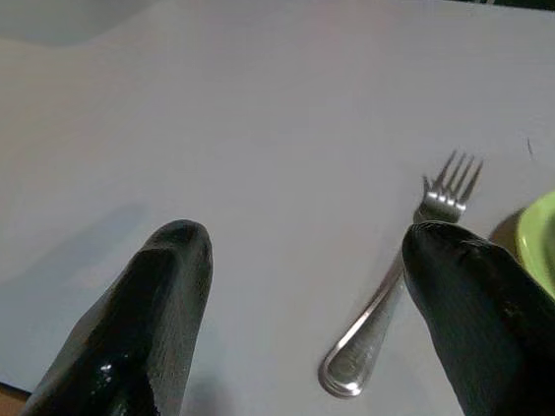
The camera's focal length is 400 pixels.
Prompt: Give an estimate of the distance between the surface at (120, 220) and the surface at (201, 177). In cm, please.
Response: Approximately 6.1cm

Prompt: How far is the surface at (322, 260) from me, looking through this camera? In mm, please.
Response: Approximately 225mm

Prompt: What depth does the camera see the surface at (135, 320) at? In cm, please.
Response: Approximately 6.2cm

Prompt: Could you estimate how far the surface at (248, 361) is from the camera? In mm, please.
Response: Approximately 181mm

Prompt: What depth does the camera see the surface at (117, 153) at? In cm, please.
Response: Approximately 28.9cm

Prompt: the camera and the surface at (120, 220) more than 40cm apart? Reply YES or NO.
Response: NO

